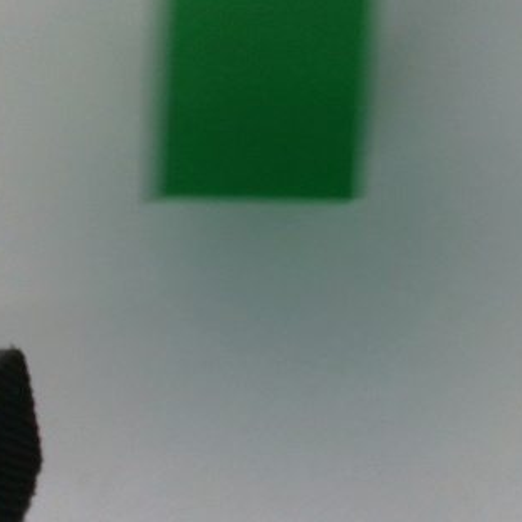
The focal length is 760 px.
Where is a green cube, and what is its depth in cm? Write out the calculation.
Location: (264, 69)
Endpoints: (164, 87), (365, 95)
Size in pixels = √((365 - 164)² + (95 - 87)²) = 201 px
Actual size ≈ 4.5 cm
Distance = focal length × actual size / size in pixels = 760 × 4.5 / 201 = 17.0 cm
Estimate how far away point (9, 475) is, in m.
0.11
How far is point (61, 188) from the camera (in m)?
0.22
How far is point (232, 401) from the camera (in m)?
0.24
